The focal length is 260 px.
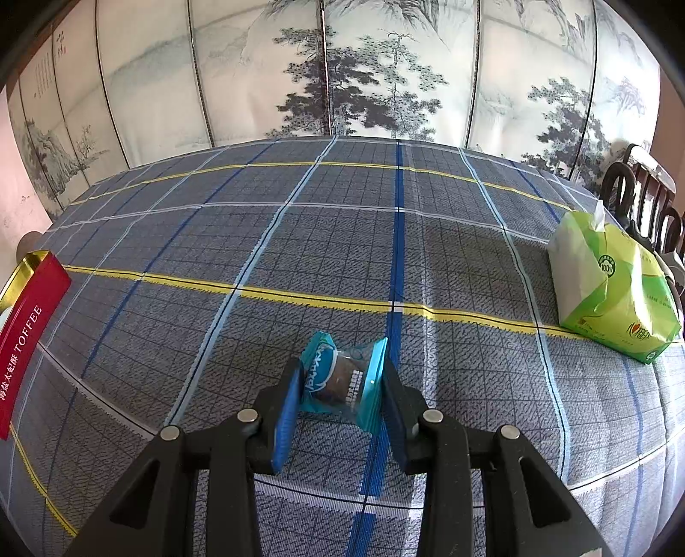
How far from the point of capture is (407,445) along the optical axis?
0.218ft

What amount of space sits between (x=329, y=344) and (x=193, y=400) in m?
0.081

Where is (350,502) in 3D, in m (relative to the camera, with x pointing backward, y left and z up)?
(-0.087, -0.006, -0.087)

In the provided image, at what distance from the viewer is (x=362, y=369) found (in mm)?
102

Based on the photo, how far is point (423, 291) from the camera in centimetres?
16.0

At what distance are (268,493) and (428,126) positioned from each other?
98.0cm

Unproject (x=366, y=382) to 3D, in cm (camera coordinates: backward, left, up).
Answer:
(-9.9, -1.1, -3.4)

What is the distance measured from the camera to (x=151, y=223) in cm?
24.4

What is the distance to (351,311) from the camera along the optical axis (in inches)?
6.03

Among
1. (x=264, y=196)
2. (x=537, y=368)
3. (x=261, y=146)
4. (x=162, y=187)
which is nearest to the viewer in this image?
(x=537, y=368)

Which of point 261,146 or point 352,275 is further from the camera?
point 261,146

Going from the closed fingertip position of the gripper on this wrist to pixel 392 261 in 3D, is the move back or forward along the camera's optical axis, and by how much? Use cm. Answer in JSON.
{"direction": "forward", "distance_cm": 5.0}

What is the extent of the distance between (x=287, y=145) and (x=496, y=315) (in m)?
0.388

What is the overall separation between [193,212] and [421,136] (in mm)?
821

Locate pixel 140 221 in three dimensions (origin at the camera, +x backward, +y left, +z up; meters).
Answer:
(-0.252, 0.247, 0.094)

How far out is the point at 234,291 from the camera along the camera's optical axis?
168mm

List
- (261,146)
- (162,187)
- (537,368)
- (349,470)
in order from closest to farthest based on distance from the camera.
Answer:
(349,470)
(537,368)
(162,187)
(261,146)

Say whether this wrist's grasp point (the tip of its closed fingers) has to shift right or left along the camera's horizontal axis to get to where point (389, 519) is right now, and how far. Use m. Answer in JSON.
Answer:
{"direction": "right", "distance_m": 0.021}

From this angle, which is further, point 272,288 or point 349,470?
point 272,288

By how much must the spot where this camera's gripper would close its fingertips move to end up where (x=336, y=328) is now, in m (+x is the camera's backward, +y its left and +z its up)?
(-0.017, 0.002, 0.019)

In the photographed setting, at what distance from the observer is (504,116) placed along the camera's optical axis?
0.619 meters

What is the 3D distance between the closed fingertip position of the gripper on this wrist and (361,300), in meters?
0.047

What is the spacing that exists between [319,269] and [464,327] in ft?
0.331

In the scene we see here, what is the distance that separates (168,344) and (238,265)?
76 millimetres

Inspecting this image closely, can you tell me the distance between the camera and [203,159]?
1.244 ft

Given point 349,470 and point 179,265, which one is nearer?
point 349,470

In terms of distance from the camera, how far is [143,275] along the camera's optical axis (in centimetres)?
18.5
